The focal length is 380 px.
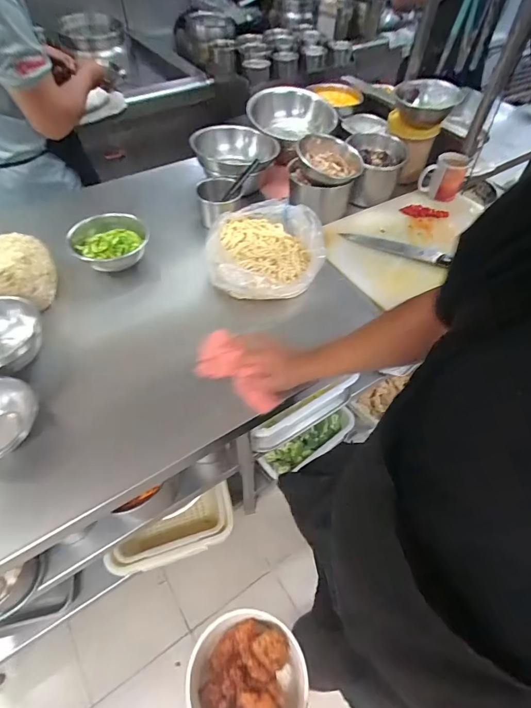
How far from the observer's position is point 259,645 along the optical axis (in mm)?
444

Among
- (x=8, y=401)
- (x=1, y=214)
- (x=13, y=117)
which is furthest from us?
(x=1, y=214)

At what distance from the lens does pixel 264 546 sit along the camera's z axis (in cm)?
131.7

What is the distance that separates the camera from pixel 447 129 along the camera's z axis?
3.629 feet

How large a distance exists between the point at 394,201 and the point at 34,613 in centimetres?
150.3

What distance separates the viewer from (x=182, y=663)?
44.96 inches

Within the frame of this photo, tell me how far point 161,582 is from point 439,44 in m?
1.765

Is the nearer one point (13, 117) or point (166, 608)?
point (13, 117)

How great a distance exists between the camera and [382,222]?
1.014 meters

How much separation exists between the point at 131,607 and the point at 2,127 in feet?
4.797

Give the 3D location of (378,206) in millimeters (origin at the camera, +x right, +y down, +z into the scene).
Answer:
(314, -412, 1049)

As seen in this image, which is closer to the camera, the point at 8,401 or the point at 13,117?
the point at 8,401

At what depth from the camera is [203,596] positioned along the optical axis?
48.41 inches

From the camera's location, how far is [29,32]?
85.0 cm

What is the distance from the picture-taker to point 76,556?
84.8cm

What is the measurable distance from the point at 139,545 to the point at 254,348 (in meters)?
0.754

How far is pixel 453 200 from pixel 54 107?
3.638 feet

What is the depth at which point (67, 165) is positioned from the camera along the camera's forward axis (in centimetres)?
120.2

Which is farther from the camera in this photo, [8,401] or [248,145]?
[248,145]

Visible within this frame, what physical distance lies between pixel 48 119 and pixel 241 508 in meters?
1.331

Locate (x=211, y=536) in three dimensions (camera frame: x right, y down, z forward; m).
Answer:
(-0.149, 0.502, 1.034)

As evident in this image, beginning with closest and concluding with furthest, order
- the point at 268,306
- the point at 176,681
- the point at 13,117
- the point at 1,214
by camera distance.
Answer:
the point at 268,306 → the point at 13,117 → the point at 176,681 → the point at 1,214

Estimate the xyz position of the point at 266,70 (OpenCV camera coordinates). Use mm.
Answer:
(4, -1373, 1825)
